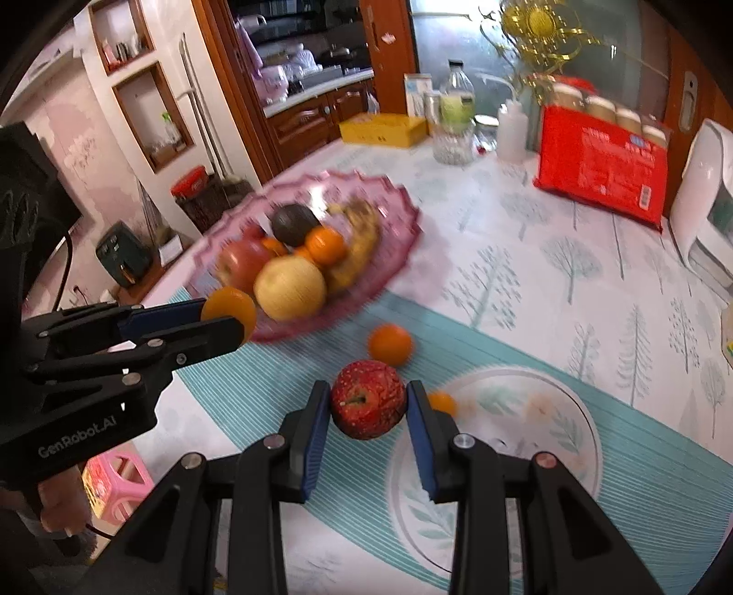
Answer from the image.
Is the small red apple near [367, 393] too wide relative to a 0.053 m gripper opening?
Nope.
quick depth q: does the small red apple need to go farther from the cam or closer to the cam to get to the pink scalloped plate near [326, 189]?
Farther.
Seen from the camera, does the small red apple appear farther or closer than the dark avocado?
Closer.
